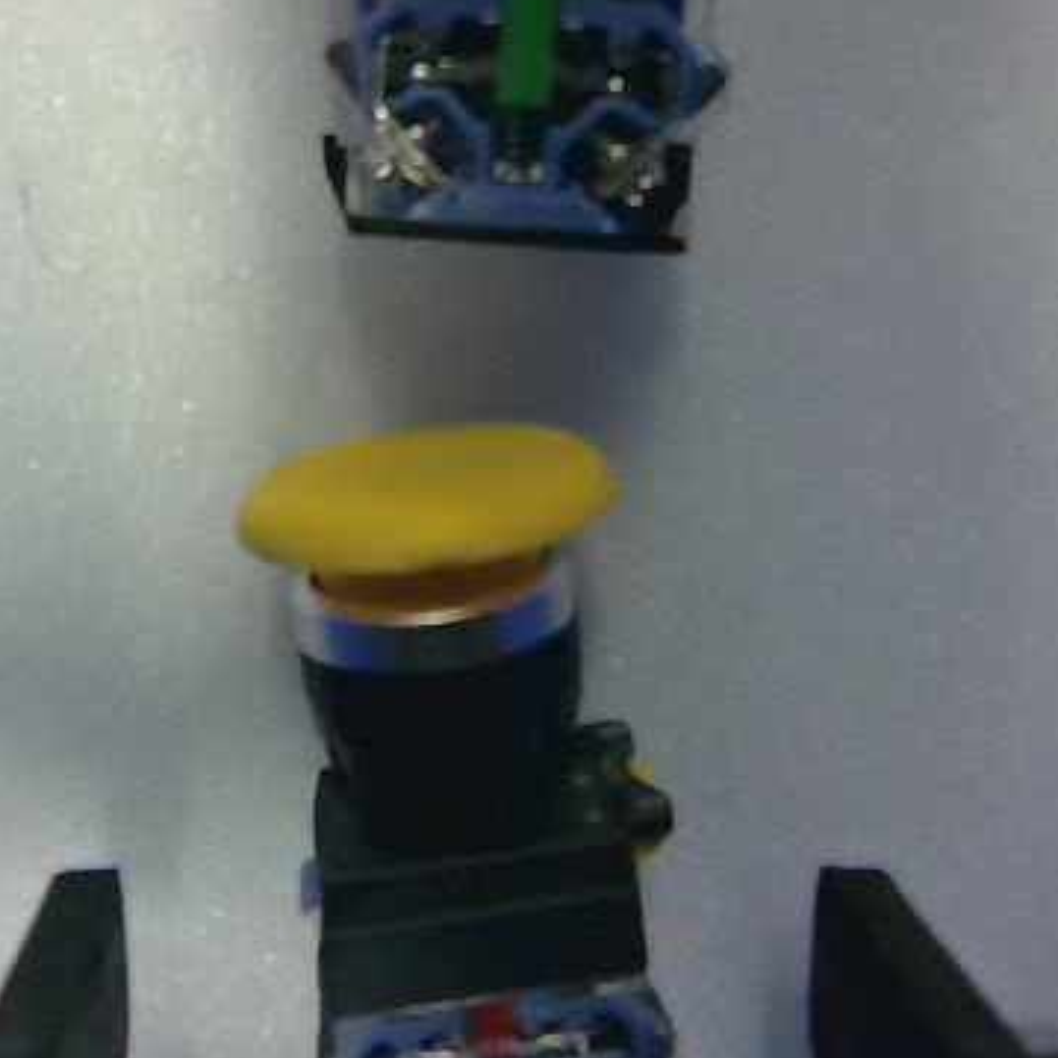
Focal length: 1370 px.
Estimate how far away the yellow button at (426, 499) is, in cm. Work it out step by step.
Actual size ≈ 3.9 cm
Opposite edges: (238, 523), (610, 477)
Size in pixels = √((610 - 238)² + (523 - 477)²) = 375 px
Distance from the camera = focal length · actual size / size in pixels = 1370 · 3.9 / 375 = 14.2 cm
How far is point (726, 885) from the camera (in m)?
0.17
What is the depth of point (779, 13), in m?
0.15
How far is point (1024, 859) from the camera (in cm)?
17.1
